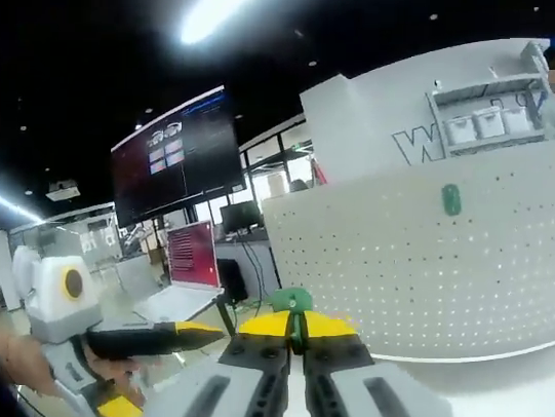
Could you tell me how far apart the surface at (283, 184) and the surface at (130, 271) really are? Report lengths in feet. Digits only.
11.8
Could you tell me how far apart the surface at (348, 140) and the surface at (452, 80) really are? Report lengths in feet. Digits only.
5.5
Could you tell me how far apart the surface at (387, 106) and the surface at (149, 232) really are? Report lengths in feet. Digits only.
15.9
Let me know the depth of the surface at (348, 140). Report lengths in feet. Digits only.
8.7
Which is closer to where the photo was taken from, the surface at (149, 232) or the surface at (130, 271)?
surface at (130, 271)
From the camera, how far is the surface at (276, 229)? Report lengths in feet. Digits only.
1.5
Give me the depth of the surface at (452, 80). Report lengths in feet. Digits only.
5.3
